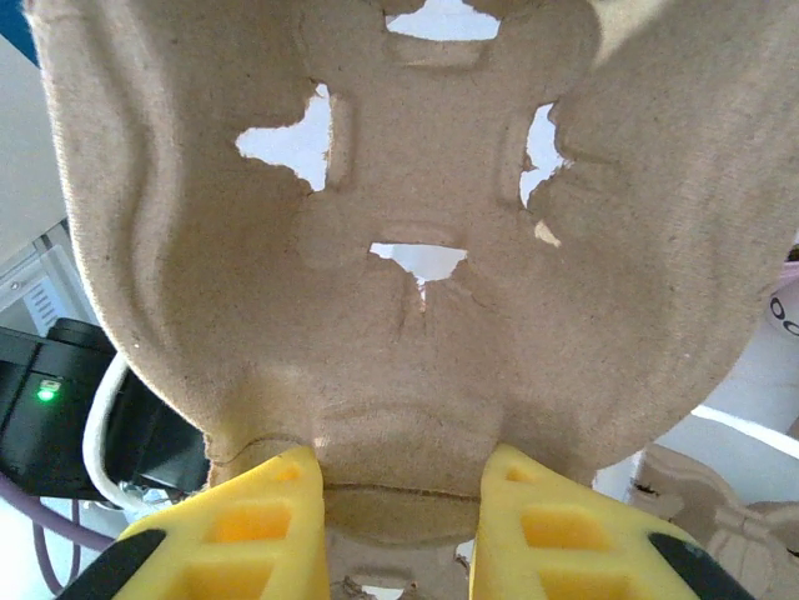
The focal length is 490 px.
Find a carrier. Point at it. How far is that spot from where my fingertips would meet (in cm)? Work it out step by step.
Where the fingertips would meet: at (404, 475), depth ≈ 9.4 cm
Carrier: at (187, 251), depth ≈ 7.7 cm
Forward = object depth − fingertip depth = 7.7 − 9.4 = -1.7 cm
Right of the fingertips ≈ -3.4 cm
Down from the fingertips ≈ -4.1 cm
Total distance = √(forward² + right² + down²) = √((-1.7)² + (-3.4)² + (-4.1)²) = 5.6 cm
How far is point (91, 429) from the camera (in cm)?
24.2
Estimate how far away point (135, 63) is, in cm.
6.1
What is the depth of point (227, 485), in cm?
7.6
